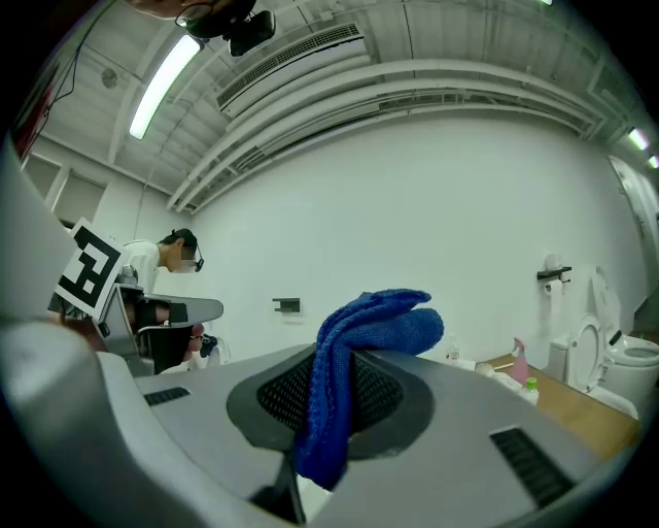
Query: Could you estimate how far the blue cloth located at <332, 382> is from the camera in millimetres? A rough figure will do.
Result: 85
Query: The point at <283, 129> — depth in millimetres? A rough figure will do.
Result: 1204
Query: Report the depth value at the point at <278, 233>. [millimetres] A rough figure will do.
Result: 1327
Query: Guess how far the point at <458, 171> is from the lens. [millimetres] A rough figure will do.
Result: 854
